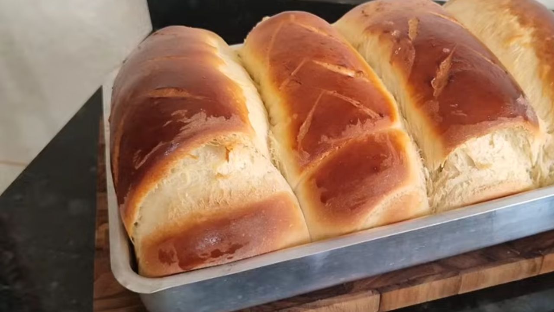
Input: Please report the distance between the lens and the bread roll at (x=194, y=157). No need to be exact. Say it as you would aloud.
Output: sixty-eight centimetres
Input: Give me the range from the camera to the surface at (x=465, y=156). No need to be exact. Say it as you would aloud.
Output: seventy-one centimetres
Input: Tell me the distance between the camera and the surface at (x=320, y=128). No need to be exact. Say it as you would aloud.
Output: seventy-one centimetres
